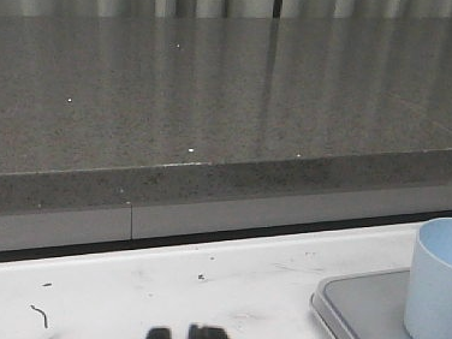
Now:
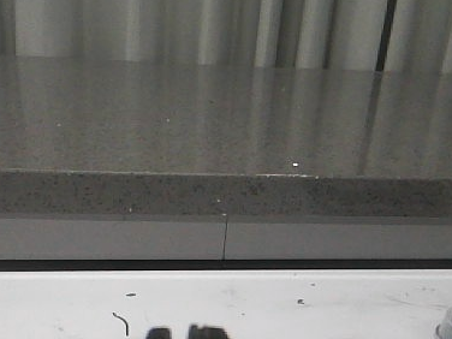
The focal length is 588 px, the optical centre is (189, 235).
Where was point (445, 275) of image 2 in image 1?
[325, 238]
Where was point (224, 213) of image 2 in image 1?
[128, 201]
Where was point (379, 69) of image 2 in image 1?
[275, 14]
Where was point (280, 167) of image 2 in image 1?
[177, 155]
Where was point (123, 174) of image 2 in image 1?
[29, 174]
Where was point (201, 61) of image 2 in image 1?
[101, 12]
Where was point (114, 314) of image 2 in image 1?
[32, 306]
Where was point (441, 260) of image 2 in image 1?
[323, 223]
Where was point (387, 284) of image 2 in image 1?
[276, 251]
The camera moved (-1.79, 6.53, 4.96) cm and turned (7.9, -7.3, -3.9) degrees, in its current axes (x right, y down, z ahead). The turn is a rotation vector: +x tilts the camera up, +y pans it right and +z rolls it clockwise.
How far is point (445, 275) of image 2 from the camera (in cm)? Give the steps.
Match in image 1: (325, 238)
Lens distortion: small
With the camera's turn undone = (325, 238) rotated by (-7.9, 7.3, 3.9) degrees = (406, 334)
Disparity in y = 334 − 275 = 59 px
Pixels from centre = 334 − 235 = 99 px
Depth = (focal length × move down − pixels from centre × move ahead) / disparity = (588 × 6.53 − 99 × 4.96) / 59 = (3839.64 − 491.04) / 59 = 3348.6 / 59 = 56.8 cm
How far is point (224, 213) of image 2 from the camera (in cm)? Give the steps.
Match in image 1: (128, 201)
Lens distortion: small
With the camera's turn undone = (128, 201) rotated by (-7.9, 7.3, 3.9) degrees = (203, 281)
Disparity in y = 281 − 213 = 68 px
Pixels from centre = 281 − 235 = 46 px
Depth = (focal length × move down − pixels from centre × move ahead) / disparity = (588 × 6.53 − 46 × 4.96) / 68 = (3839.64 − 228.16) / 68 = 3611.48 / 68 = 53.1 cm
